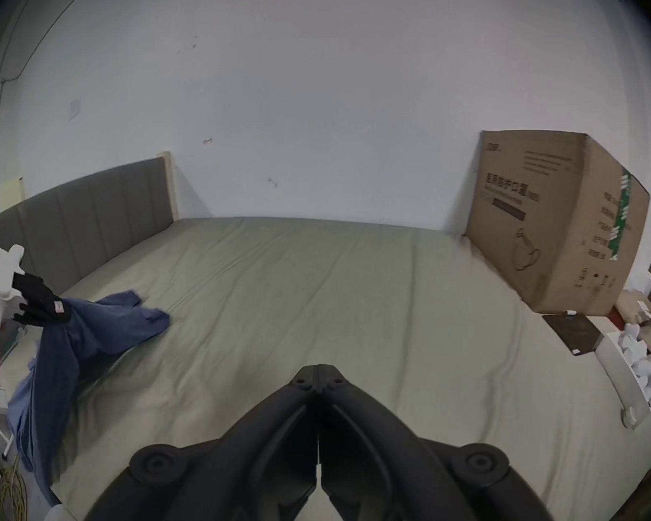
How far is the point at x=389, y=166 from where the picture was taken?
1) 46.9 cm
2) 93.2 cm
2)
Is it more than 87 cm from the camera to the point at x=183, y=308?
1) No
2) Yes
1)
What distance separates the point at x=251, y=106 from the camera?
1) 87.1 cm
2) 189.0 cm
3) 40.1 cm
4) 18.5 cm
1)
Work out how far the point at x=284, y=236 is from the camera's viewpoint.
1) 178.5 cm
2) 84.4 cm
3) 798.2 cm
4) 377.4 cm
2)
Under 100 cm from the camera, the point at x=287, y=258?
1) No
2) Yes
2)
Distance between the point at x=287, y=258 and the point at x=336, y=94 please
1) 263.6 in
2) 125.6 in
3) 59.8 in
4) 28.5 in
4)
